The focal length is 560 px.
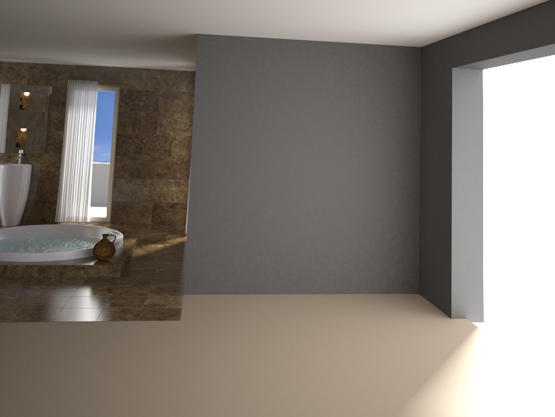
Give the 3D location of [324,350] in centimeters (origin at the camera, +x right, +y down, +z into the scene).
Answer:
(35, 99, 445)

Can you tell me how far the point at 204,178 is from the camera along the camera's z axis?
5541 millimetres

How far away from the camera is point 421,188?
19.1 ft

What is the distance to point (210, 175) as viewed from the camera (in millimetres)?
5547

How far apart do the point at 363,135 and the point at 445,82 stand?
1001 mm

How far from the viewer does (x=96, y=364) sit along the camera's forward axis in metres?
4.07

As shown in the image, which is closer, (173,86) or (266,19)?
(266,19)

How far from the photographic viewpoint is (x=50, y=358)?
4.14 metres

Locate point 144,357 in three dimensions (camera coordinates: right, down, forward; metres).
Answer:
(-0.91, 0.98, 4.22)

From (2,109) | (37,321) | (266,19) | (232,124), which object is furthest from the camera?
(2,109)

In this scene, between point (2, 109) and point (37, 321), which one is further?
point (2, 109)

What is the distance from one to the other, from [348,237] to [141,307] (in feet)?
6.72

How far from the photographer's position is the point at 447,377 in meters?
4.07

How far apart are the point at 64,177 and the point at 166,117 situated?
182cm

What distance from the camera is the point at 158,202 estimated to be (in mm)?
9303

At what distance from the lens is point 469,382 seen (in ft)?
13.2

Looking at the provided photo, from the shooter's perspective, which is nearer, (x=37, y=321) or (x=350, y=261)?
(x=37, y=321)

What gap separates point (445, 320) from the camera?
206 inches

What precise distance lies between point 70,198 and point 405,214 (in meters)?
5.56

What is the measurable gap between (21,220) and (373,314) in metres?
6.16

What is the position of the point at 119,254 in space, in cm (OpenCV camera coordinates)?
(-177, 49, 664)

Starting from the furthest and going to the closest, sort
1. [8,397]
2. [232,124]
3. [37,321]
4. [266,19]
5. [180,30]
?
[232,124] → [180,30] → [37,321] → [266,19] → [8,397]

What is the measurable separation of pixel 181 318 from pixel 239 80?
7.24ft
